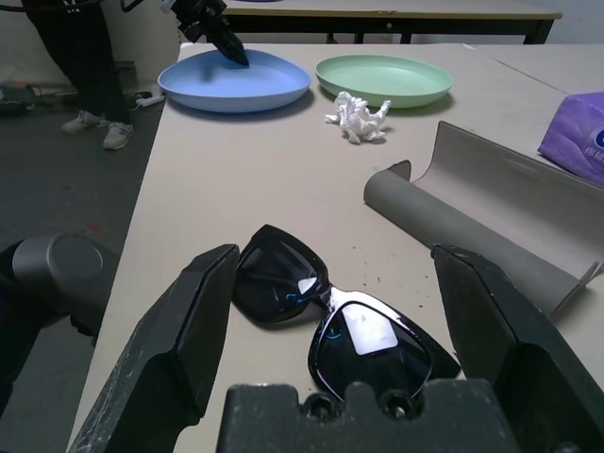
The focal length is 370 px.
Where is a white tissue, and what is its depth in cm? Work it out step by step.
Position in the image: (353, 117)
Edges: (351, 141), (360, 98)
Apparent span = sqrt((360 - 351)**2 + (141 - 98)**2) = 44 px
Actual span ~ 4.6 cm
Distance from the camera = focal length * actual span / apparent span = 370 * 4.6 / 44 = 38.7 cm
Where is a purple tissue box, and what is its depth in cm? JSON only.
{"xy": [573, 141], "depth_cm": 34.4}
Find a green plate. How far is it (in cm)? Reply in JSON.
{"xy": [376, 79], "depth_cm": 53.7}
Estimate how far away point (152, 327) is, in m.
0.08
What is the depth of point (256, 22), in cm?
108.2
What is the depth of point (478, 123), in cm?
44.6
